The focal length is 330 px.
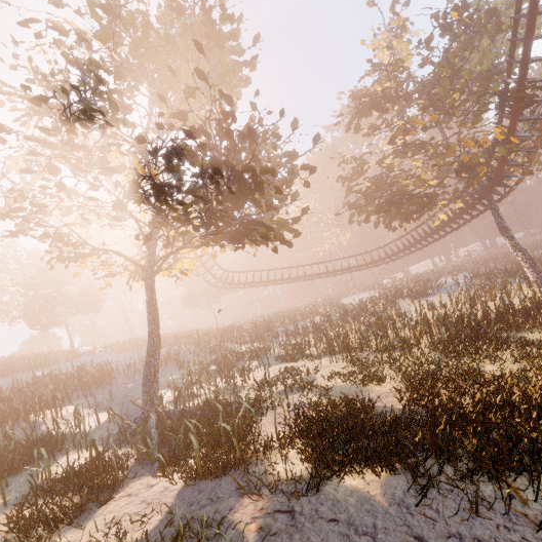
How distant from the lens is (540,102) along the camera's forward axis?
18.6 m

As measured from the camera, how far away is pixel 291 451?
7.41 m

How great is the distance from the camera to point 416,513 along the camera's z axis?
15.2 feet

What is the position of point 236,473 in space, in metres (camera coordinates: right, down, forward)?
(-0.76, 4.43, 6.91)

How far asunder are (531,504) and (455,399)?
349 cm

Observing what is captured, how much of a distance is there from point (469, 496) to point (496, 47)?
85.7 ft

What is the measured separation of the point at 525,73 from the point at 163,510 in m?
22.3

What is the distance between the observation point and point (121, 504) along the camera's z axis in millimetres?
6600

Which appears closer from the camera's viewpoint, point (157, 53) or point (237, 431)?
point (237, 431)

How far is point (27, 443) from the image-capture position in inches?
418

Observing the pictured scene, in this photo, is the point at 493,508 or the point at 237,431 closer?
the point at 493,508

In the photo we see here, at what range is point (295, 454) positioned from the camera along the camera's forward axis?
23.7ft

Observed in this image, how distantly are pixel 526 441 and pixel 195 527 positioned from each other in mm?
5521

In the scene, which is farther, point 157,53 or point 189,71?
point 189,71

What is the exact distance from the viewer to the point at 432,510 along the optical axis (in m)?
4.61

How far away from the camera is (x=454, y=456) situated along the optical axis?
5556 millimetres

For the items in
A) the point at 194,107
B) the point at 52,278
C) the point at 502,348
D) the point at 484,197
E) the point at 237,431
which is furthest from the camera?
the point at 52,278

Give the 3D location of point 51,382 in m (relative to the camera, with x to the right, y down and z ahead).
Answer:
(-12.91, 6.58, 18.60)

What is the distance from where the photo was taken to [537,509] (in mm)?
4216

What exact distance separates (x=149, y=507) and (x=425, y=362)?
9801 millimetres

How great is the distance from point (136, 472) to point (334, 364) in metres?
9.29

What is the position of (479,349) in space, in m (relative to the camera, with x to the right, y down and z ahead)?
(7.57, 2.89, 12.03)

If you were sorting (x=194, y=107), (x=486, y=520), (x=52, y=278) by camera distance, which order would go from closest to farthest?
1. (x=486, y=520)
2. (x=194, y=107)
3. (x=52, y=278)
